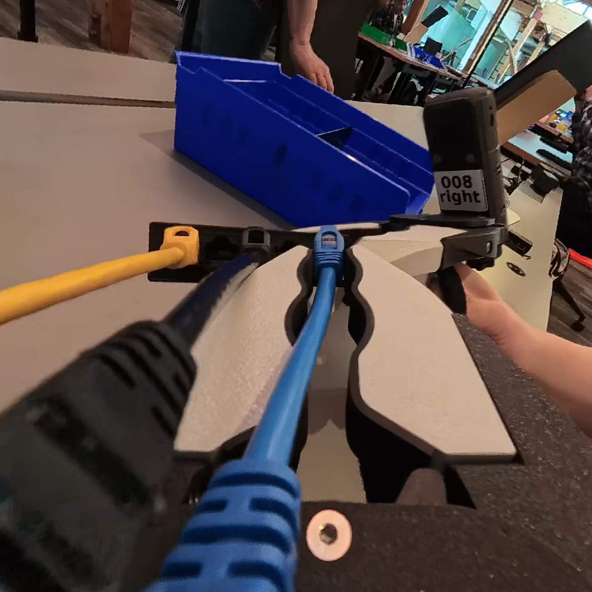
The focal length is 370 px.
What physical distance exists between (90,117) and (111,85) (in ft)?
0.399

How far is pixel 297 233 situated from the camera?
163 mm

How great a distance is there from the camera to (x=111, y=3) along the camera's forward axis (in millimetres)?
2445

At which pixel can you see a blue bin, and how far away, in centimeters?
(297, 156), 36.5 centimeters

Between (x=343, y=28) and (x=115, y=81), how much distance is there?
1084 millimetres

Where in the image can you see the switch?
(220, 252)

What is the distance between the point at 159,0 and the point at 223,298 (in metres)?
6.126

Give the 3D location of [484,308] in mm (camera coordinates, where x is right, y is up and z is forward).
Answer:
(126, -7, 234)

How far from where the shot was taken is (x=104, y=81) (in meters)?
0.517

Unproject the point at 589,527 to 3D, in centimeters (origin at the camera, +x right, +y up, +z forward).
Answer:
(4.3, -3.3, 5.2)

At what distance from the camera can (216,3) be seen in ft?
3.257

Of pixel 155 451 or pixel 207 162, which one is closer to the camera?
pixel 155 451

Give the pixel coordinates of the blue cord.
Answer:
[307, 349]

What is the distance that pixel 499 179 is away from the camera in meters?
0.237

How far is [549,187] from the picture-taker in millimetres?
1274

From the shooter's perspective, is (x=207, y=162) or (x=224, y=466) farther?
(x=207, y=162)

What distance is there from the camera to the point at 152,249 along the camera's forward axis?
151mm

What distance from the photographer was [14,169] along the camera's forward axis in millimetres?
323

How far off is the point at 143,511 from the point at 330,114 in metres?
0.553
